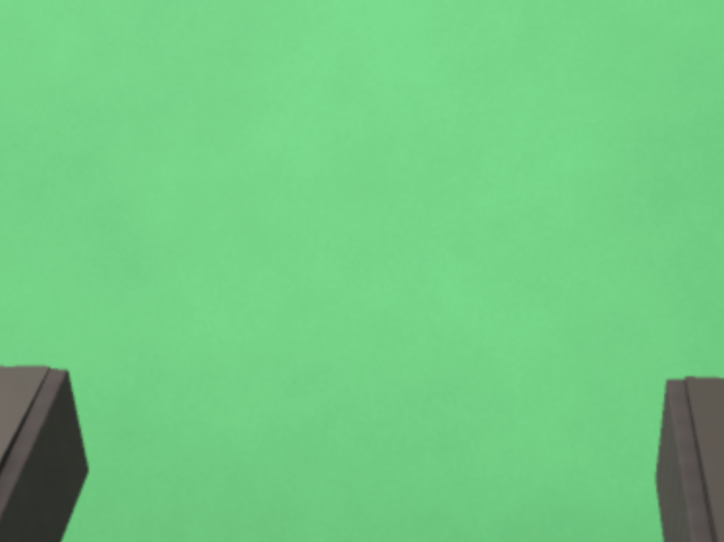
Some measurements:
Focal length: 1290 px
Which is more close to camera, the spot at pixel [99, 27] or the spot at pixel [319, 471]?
The spot at pixel [319, 471]
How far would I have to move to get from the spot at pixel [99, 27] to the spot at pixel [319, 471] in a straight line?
8.8 centimetres
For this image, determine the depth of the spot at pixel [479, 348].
19.7 centimetres
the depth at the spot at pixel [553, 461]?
18.9 centimetres
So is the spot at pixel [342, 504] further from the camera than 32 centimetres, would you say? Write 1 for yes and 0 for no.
0
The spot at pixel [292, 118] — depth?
21.6 centimetres
